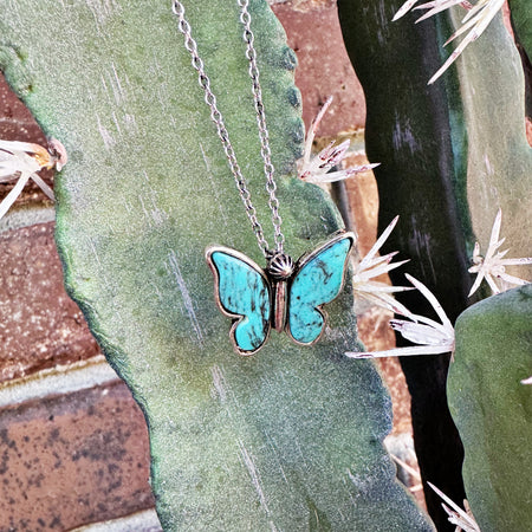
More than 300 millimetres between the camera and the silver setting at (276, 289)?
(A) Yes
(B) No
B
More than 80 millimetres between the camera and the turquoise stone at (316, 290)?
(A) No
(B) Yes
B
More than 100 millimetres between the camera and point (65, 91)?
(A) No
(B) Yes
B
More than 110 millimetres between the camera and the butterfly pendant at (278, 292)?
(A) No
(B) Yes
B
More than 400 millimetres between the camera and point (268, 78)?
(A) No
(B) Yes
A
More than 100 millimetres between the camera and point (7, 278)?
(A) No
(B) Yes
B
